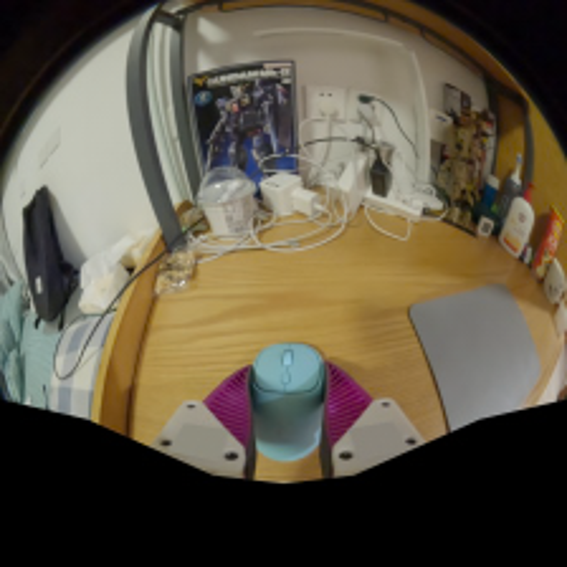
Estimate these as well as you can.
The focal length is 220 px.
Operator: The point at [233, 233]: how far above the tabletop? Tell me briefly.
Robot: Its height is 1.7 centimetres.
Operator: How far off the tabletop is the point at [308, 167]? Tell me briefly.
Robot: Its height is 5.0 centimetres.
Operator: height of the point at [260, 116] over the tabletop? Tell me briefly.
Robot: It's 18.5 centimetres up.
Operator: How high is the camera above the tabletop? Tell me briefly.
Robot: The camera is at 20.8 centimetres.
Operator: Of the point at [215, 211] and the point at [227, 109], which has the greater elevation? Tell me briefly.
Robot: The point at [227, 109] is higher.
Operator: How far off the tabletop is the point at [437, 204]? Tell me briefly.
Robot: It's 1.6 centimetres up.
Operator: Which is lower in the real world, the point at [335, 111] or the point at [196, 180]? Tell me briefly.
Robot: The point at [196, 180] is lower.
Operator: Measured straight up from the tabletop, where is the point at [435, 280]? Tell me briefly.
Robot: Its height is 0.0 centimetres.
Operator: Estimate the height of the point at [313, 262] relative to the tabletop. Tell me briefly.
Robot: Its height is 0.0 centimetres.
